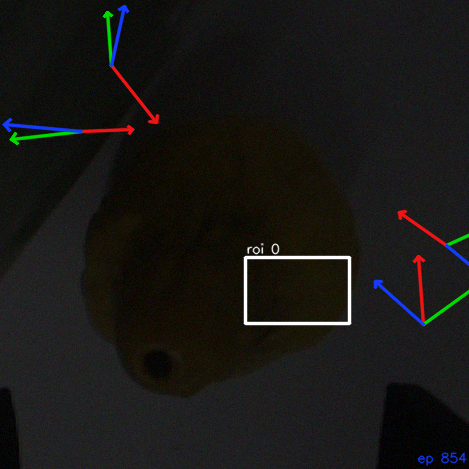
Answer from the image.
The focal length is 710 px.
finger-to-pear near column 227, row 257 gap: 4.1 cm
